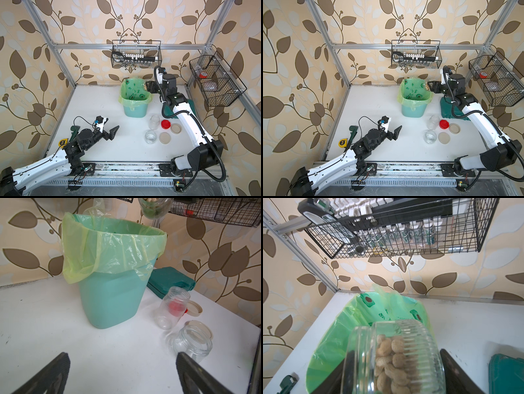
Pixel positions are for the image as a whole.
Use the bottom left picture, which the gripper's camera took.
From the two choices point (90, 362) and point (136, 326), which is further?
point (136, 326)

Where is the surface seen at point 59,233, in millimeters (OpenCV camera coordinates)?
(-311, -257, 457)

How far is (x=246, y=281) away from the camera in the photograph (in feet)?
1.79

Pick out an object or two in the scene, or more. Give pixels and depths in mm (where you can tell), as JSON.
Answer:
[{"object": "taller narrow jar", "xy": [172, 308], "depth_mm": 339}, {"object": "squat jar", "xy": [192, 344]}, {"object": "mint-green bin", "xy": [113, 300], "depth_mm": 270}, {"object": "dark green case", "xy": [170, 279], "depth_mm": 569}]

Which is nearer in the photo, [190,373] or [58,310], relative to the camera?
[190,373]

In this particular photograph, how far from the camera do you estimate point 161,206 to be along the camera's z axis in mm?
272

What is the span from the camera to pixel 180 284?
58.0 centimetres

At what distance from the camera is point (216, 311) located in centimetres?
53.0

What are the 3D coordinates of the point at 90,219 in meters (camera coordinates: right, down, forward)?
(-0.118, -0.210, 0.310)

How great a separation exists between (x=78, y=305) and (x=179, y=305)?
340 mm

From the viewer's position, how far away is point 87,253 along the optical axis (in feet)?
0.62

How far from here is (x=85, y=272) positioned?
0.21 m

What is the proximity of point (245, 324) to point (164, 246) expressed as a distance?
1.695 ft

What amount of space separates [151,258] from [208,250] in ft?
1.86

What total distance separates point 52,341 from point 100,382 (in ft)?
0.54

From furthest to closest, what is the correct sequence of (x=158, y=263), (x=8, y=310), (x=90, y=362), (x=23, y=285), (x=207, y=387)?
(x=158, y=263), (x=23, y=285), (x=8, y=310), (x=90, y=362), (x=207, y=387)

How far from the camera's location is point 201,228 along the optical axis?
617 millimetres

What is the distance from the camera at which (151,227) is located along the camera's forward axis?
308 mm
